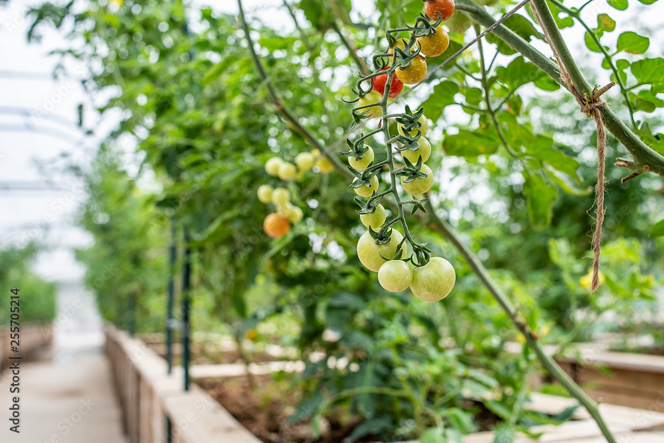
Input: Measure the width of the unripe green tomato seen at (x=433, y=280) from the image.
a: 0.3 inches b: 0.4 inches c: 0.7 inches d: 1.1 inches
Output: d
Input: Would a 0.71 inches slot accommodate the green tomato seen at (x=376, y=250) widthwise?
a: Yes b: No
Output: b
Input: How far from the green tomato seen at (x=376, y=250) is the green leaf seen at (x=539, y=199)?
a: 119.4 inches b: 14.5 inches c: 29.3 inches d: 59.2 inches
Output: b
Input: distance the unripe green tomato seen at (x=433, y=280) and the twine seen at (x=594, y=113)
a: 15.3 inches b: 23.2 inches c: 6.6 inches d: 10.1 inches
Output: c
Input: Any idea how wide the green leaf seen at (x=539, y=199) is?
a: 1.4 inches b: 0.7 inches
Output: a
Input: What's the distance from my viewpoint to the green tomato seen at (x=376, y=250)?
a: 14.4 inches b: 5.9 inches c: 22.5 inches d: 9.2 inches
Output: a
